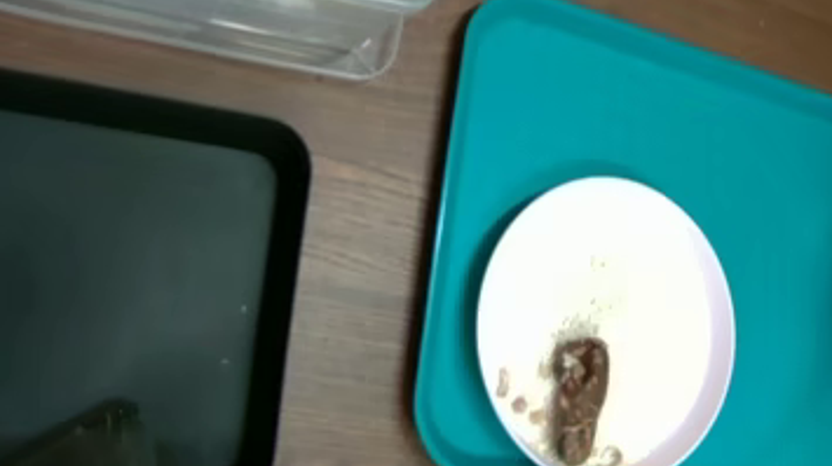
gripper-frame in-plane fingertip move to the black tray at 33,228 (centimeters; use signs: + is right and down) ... (-22.8, 10.9)
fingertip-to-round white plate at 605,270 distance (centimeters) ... 39.2
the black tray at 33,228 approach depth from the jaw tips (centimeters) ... 23.6
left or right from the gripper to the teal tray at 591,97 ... right
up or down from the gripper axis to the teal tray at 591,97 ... down
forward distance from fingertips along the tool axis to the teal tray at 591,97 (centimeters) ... 41.1
